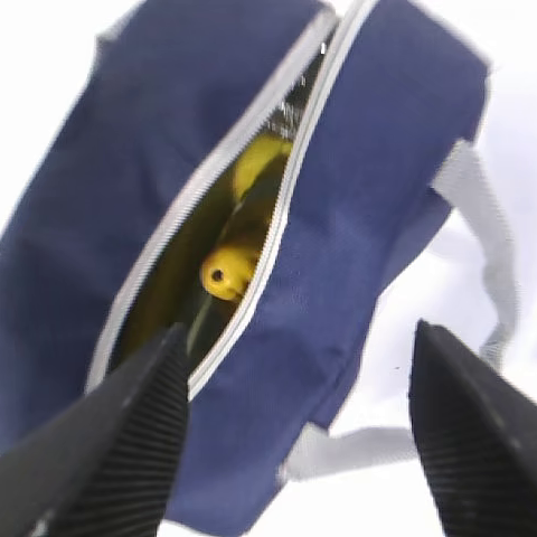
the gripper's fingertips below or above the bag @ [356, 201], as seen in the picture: below
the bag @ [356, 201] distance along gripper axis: 7.0 centimetres
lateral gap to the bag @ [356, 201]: right by 2.1 centimetres
